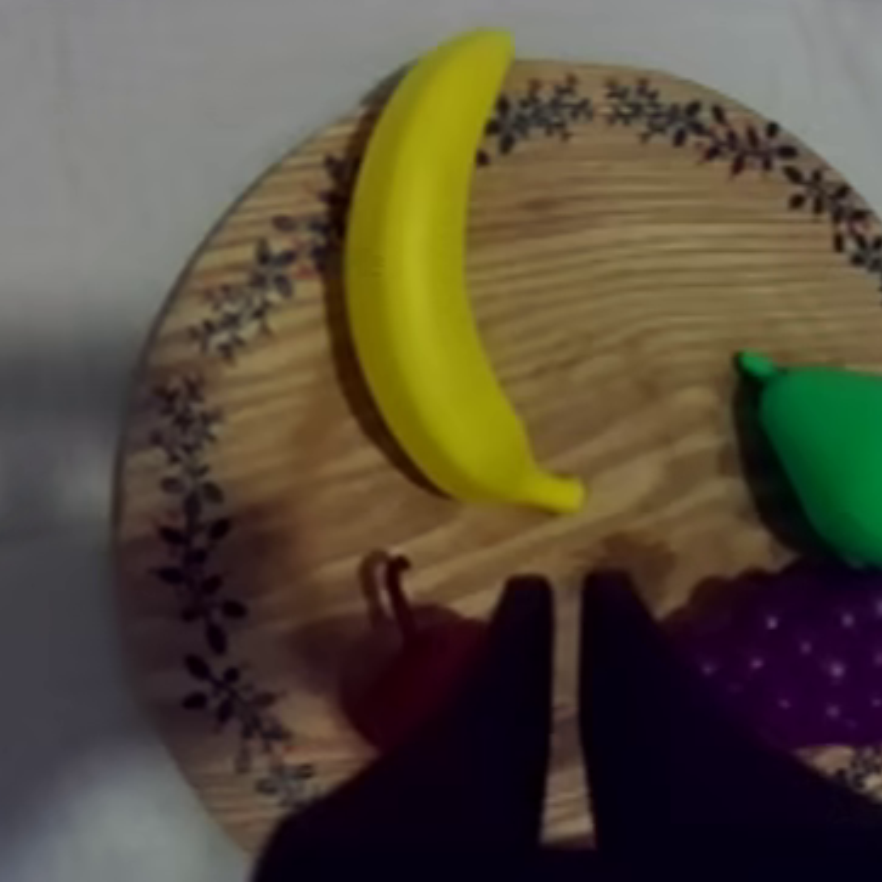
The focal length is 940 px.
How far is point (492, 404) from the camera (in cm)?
27.6
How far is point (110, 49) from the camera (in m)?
0.272
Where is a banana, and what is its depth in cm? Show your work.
Position in the image: (438, 394)
Opposite edges: (411, 66), (481, 500)
Size in the image = √((481 - 411)² + (500 - 66)²) = 440 px
True size ≈ 13.6 cm
Distance from the camera = focal length · true size / size in the image = 940 · 13.6 / 440 = 29.1 cm
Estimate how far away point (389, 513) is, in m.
0.294
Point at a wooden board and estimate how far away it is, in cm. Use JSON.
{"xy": [681, 246], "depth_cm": 33.9}
